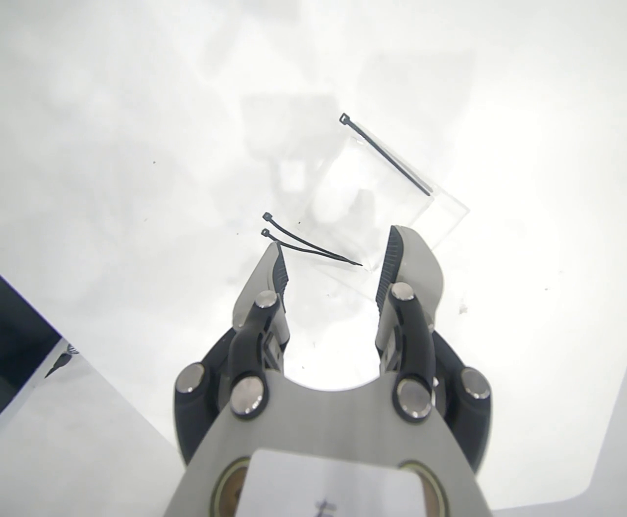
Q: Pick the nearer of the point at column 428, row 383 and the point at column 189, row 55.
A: The point at column 428, row 383.
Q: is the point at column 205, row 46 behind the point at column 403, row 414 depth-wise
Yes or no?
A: Yes.
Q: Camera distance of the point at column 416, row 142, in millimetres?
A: 162 millimetres.
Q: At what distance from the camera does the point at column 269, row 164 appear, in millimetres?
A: 166 millimetres.
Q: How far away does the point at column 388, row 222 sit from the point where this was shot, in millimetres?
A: 185 millimetres.
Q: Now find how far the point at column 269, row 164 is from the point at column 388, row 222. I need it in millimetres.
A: 106 millimetres.
